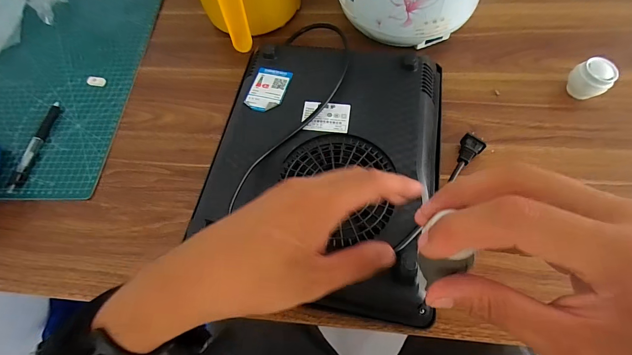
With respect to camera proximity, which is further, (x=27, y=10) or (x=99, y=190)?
(x=27, y=10)

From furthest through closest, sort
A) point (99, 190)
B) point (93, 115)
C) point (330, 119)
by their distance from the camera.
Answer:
point (93, 115), point (99, 190), point (330, 119)

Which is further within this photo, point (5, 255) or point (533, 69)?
point (533, 69)

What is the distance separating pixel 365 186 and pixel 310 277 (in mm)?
61

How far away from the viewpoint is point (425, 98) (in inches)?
14.95

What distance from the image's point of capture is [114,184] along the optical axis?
40.9 centimetres

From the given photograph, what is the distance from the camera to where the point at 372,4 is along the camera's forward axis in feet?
1.390

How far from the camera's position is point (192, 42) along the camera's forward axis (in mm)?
551

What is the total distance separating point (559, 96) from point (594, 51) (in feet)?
0.359

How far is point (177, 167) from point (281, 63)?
0.632 feet

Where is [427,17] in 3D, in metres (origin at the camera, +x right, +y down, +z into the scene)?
(0.148, -0.212, 0.421)

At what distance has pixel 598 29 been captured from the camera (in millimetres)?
472

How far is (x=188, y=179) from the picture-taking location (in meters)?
0.413

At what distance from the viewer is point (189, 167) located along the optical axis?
1.376 feet

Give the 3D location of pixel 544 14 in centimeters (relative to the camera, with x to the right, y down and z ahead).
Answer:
(36.3, -26.0, 50.6)

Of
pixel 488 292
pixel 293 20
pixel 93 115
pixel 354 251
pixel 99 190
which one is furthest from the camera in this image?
pixel 293 20

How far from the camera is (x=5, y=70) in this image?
1.713 ft

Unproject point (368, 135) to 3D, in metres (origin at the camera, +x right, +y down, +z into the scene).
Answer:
(0.059, -0.048, 0.359)

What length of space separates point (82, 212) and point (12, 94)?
26.8cm

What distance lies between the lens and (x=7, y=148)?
446 mm

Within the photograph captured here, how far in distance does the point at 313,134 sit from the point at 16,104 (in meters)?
0.467

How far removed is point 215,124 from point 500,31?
1.461 feet
